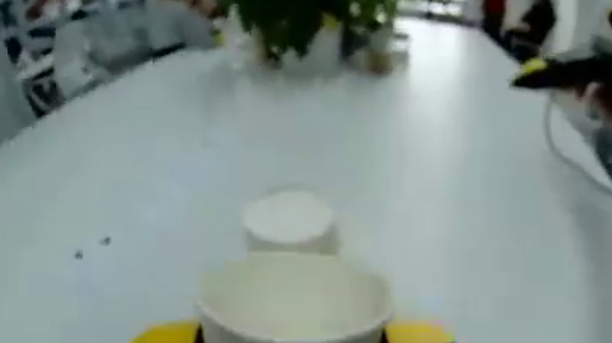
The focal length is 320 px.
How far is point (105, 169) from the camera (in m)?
0.409
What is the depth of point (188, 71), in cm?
81.1
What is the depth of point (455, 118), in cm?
46.4
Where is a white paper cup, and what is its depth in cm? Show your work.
Location: (287, 219)
Edge pixels: (244, 222), (334, 222)
Span in the image = 334 − 244 = 90 px
True span ≈ 5.0 cm
Distance = focal length × true span ÷ span in the image = 320 × 5.0 ÷ 90 = 17.8 cm
